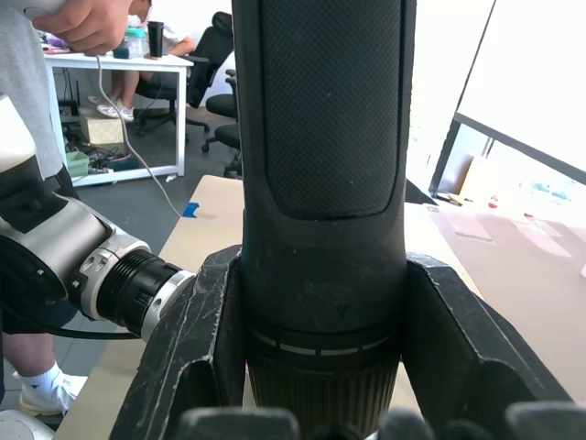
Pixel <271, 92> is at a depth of 2.4 inches.
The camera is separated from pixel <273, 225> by 2.7 inches.
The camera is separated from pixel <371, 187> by 2.6 inches.
